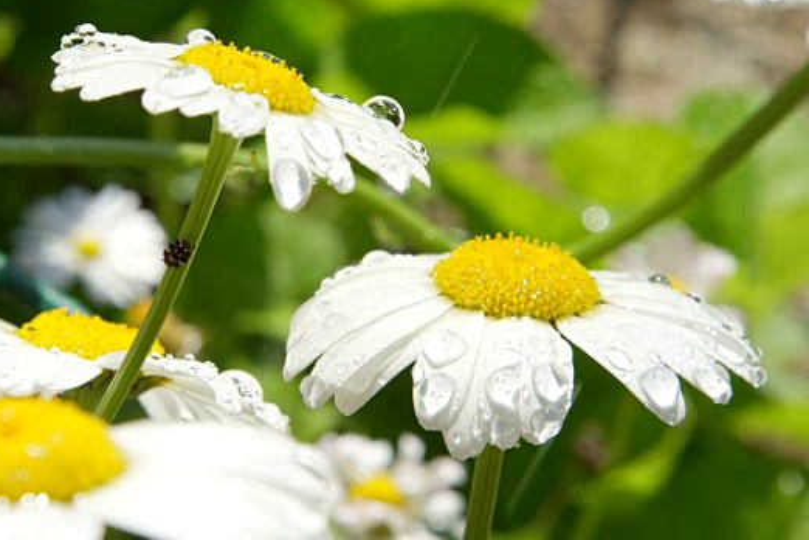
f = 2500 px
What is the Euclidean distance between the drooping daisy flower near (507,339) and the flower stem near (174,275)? Close to 1.2 in.
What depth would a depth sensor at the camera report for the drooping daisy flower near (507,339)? Around 8.3 in.
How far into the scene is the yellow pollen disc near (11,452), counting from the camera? That's 6.6 in.
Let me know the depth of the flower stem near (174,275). Depth: 7.8 in.
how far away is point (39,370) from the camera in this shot It's about 7.9 in away.
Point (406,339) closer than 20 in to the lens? Yes.
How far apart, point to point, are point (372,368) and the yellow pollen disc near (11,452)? It's about 1.9 in.
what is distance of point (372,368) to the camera Maybe 8.2 in.
